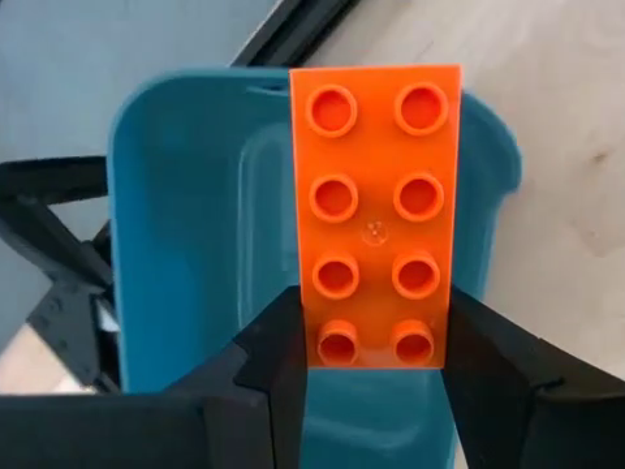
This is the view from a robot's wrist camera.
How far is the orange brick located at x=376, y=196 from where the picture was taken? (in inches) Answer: ~3.0 in
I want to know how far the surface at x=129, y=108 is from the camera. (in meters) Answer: ~0.150 m
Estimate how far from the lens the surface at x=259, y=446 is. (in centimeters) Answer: ~5.6 cm
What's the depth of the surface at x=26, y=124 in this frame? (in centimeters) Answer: ~138.4 cm
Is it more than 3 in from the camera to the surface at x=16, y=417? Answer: no
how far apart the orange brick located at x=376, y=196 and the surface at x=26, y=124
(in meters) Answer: ~1.639 m
